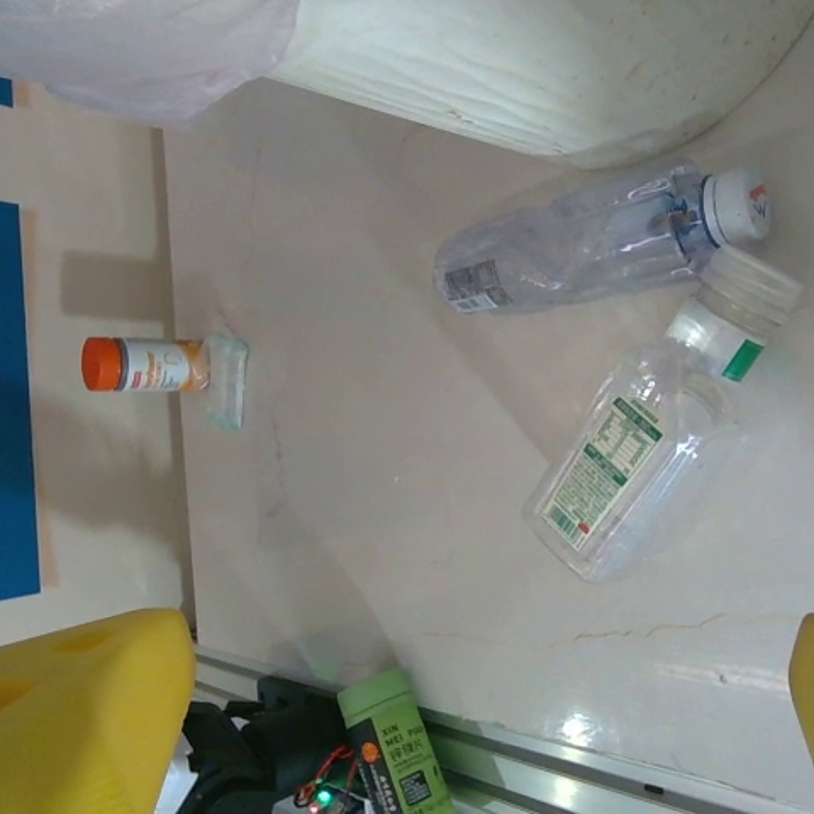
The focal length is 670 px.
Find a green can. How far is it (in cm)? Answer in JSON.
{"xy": [402, 772], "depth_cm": 43.3}
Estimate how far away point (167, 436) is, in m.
0.80
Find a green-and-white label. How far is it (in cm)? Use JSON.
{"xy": [628, 436], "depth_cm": 29.4}
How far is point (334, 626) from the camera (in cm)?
54.7
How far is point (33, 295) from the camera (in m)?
0.71
